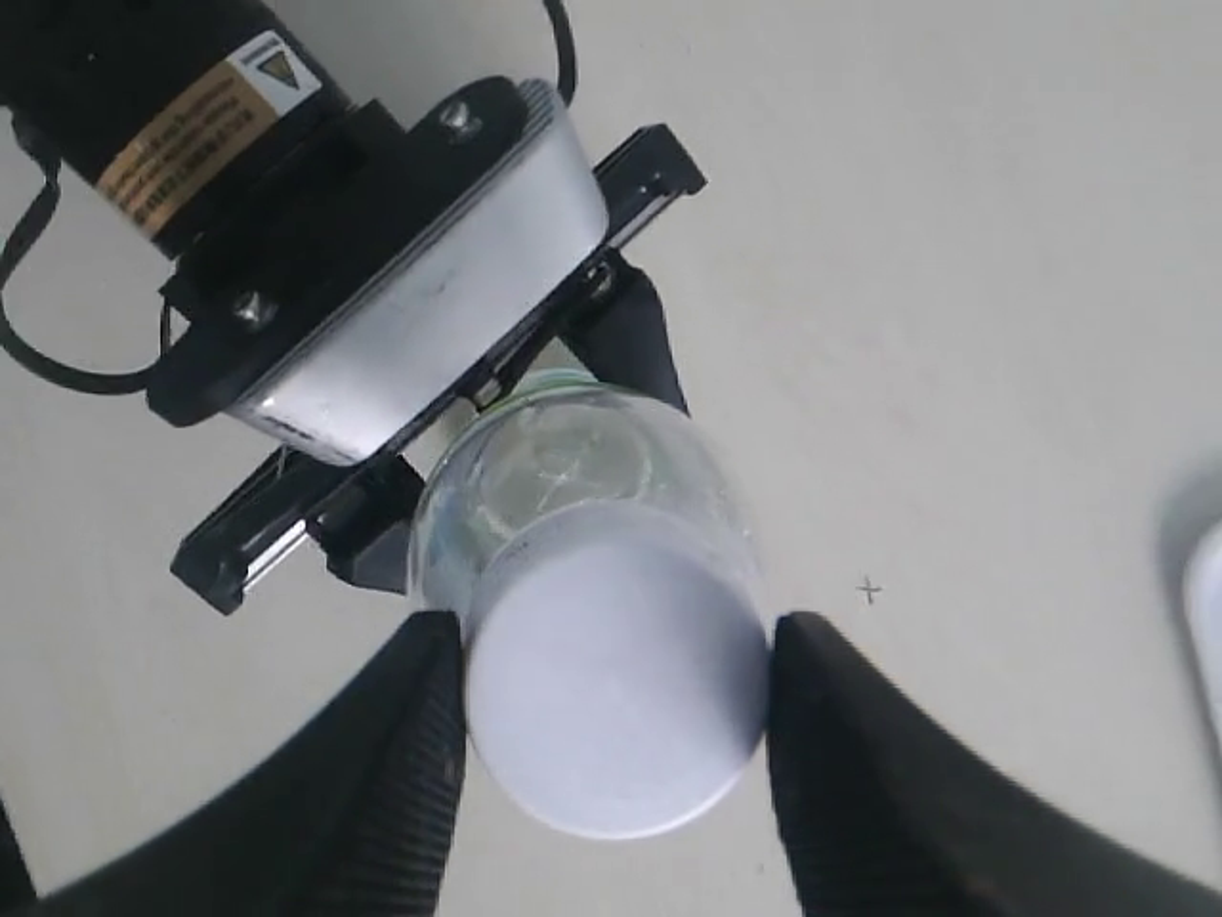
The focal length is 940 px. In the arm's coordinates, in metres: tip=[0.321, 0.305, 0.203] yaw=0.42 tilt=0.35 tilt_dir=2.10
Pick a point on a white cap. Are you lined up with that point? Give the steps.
White cap: at (613, 686)
Where the gripper would land: (625, 511)
Error right in the picture: about -0.001 m
Error up in the picture: about 0.007 m (as if seen from straight overhead; perspective puts the point's pixel below the landing spot)
Picture right, in the arm's axes = (cos(yaw), sin(yaw)) = (cos(0.42), sin(0.42)) = (0.913, 0.408)
Picture up, in the arm's axes = (-sin(yaw), cos(yaw)) = (-0.408, 0.913)
Move = error right * picture right + error up * picture up = -0.001 * (0.913, 0.408) + 0.007 * (-0.408, 0.913) = (-0.004, 0.006) m
New position = tip + move = (0.321, 0.305) + (-0.004, 0.006) = (0.317, 0.311) m
Distance to move = sqrt((-0.004)^2 + 0.006^2) = 0.007 m
Lined up (within 0.02 m)? 0.007 < 0.02, so yes
